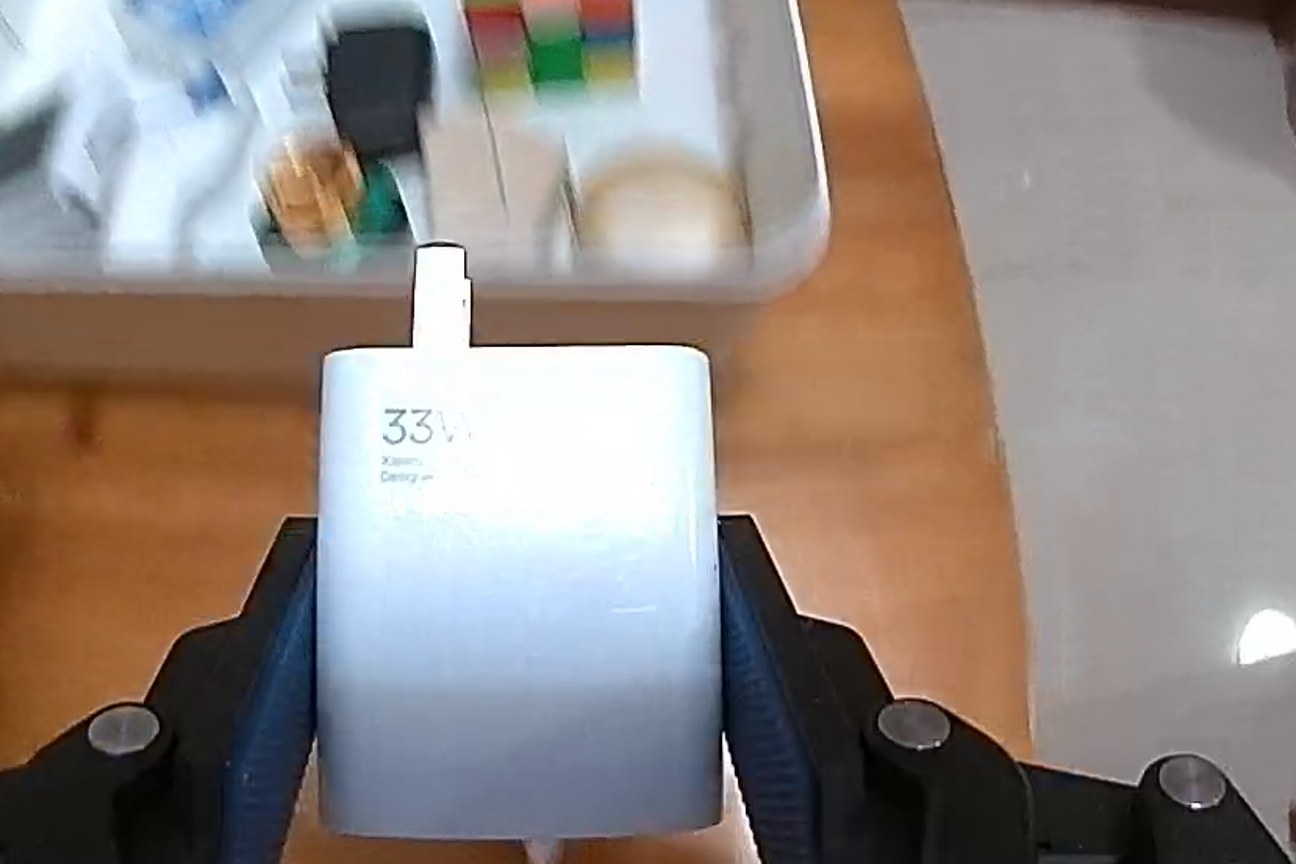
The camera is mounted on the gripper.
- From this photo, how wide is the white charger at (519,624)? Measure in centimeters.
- About 3.9cm.
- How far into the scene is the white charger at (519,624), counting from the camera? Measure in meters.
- About 0.088m.
